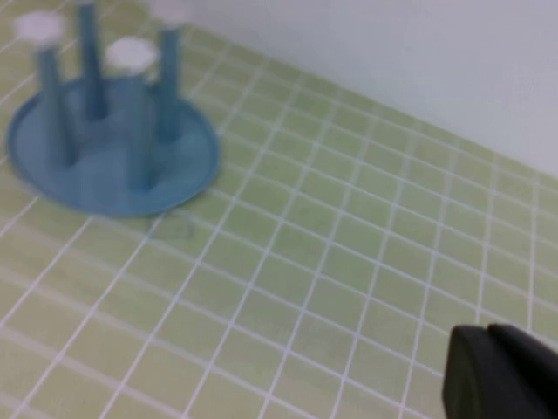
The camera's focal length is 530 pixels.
* **stand in view:** Yes.
